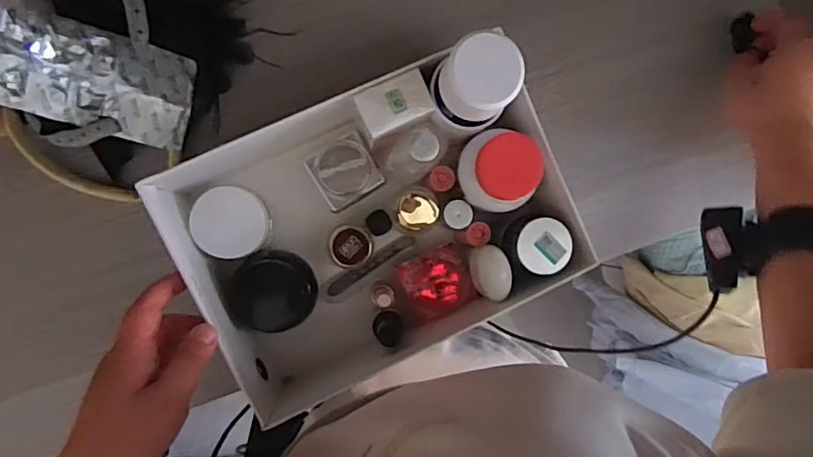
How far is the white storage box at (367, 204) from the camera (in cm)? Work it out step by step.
Endpoints: (198, 309), (545, 137)
Real size ≈ 33.2 cm
Size in the image = sqrt((545 - 198)^2 + (309 - 137)^2) = 387 px
Focal length ≈ 540 px
Distance from the camera = focal length * real size / size in the image = 540 * 33.2 / 387 = 46.3 cm
